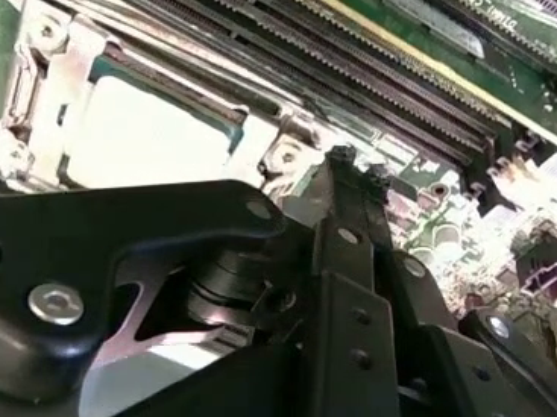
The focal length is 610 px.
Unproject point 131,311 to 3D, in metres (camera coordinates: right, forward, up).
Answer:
(-0.023, 0.096, -0.017)

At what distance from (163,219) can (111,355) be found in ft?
0.075

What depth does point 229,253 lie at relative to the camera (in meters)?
0.108

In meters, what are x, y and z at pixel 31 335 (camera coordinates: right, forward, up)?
(-0.028, 0.068, -0.014)

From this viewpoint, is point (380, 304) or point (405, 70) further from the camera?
point (405, 70)

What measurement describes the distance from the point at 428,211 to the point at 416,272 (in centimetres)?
5.8

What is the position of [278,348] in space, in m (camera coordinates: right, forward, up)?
(0.000, 0.087, -0.020)

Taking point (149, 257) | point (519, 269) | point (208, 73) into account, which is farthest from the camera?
point (519, 269)

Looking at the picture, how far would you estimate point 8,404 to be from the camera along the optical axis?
7.0cm

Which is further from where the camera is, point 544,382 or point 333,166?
point 333,166

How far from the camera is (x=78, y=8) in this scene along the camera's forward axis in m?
0.150

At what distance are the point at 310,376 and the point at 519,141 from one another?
0.311 feet

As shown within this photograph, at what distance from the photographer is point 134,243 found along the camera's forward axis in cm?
9.0

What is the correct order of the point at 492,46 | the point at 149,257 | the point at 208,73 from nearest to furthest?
the point at 149,257 < the point at 492,46 < the point at 208,73

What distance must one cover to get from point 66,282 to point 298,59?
0.301 ft

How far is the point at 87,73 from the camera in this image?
0.158 meters

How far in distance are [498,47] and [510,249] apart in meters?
0.075

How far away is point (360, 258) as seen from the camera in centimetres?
11.6

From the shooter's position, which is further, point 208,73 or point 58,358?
point 208,73

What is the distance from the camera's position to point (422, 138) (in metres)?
0.158

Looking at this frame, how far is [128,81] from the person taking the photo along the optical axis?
0.516 ft

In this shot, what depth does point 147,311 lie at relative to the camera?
0.102 metres

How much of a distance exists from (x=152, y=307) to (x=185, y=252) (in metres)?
0.013
